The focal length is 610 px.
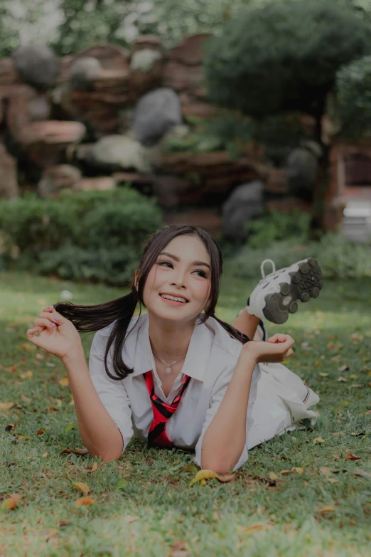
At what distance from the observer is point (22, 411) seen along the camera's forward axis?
3.53 meters

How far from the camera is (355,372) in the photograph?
4379 millimetres

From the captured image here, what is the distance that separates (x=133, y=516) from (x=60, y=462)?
0.67 meters

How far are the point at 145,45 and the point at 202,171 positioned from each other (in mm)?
3851

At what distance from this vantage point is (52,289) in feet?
30.8

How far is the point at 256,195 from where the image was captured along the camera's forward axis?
13.7m

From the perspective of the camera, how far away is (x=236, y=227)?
1373 cm

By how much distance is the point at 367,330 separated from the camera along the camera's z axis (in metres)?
6.20

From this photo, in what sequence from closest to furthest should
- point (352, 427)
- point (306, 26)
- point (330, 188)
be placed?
point (352, 427), point (306, 26), point (330, 188)

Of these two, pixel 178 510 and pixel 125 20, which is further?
pixel 125 20

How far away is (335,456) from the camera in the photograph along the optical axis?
2.62m

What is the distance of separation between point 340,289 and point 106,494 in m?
7.55

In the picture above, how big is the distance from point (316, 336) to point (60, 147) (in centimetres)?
1008

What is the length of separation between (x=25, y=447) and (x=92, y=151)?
1218 cm

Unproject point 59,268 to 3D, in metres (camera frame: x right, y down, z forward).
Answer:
(-2.17, -0.17, 10.50)

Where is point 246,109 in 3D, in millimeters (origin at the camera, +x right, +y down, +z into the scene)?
(1134, -3143, 11367)

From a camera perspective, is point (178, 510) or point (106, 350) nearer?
point (178, 510)

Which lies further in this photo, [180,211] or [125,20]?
[125,20]

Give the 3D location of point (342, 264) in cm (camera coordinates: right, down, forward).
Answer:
(268, -24, 1041)

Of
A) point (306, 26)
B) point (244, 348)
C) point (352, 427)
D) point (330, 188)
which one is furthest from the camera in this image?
point (330, 188)

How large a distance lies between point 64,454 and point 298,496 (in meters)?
1.12

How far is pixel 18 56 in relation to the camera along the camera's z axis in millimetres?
15586

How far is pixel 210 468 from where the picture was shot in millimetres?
2363
